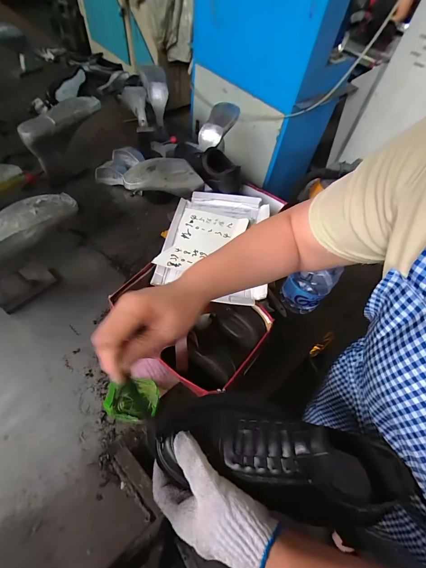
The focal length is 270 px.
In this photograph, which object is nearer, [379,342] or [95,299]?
[379,342]

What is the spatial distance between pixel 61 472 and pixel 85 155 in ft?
3.366

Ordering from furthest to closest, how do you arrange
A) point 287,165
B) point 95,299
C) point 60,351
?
point 287,165
point 95,299
point 60,351

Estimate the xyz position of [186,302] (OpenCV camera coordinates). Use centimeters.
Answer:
(-2.8, 1.9, 28.6)

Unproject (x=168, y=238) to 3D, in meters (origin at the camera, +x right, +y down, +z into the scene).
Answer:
(-0.109, -0.112, 0.660)

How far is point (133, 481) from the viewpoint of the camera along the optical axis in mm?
475

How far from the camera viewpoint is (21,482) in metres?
0.473

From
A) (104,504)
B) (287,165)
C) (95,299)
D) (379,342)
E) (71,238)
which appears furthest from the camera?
(287,165)

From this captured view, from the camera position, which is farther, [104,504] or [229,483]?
[104,504]

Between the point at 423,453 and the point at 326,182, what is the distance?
4.047 feet

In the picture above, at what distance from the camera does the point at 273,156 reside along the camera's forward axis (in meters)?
1.379

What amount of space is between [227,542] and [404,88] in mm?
1639

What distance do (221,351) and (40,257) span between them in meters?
0.546

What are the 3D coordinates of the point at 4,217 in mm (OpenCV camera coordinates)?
(-422, -135, 545)

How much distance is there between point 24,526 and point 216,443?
0.399m

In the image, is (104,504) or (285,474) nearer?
(285,474)

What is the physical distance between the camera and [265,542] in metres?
0.245

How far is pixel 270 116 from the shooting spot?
130.2 centimetres

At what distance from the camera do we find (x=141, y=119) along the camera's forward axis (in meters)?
1.065

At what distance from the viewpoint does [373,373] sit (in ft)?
0.903

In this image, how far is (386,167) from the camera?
0.231 meters

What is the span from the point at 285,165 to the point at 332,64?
0.453 metres

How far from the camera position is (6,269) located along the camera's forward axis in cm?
57.9
